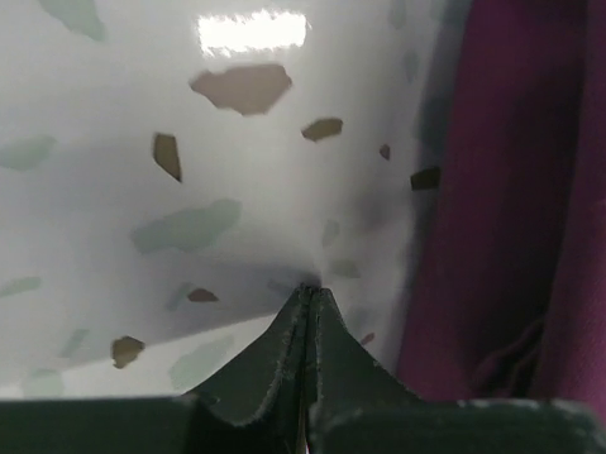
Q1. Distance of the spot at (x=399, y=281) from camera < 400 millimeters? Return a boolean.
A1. true

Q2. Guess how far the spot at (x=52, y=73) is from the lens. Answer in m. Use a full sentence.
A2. The spot at (x=52, y=73) is at a depth of 0.089 meters.

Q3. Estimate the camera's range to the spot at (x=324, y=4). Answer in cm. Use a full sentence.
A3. The spot at (x=324, y=4) sits 9.8 centimeters from the camera.

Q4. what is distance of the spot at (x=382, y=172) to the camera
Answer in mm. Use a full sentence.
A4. Along the camera's viewing axis, the spot at (x=382, y=172) is 132 millimeters out.

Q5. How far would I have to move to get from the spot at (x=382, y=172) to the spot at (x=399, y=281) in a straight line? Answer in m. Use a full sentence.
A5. The actual distance between the spot at (x=382, y=172) and the spot at (x=399, y=281) is close to 0.048 meters.

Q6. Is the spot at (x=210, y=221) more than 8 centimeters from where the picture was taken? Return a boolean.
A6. true

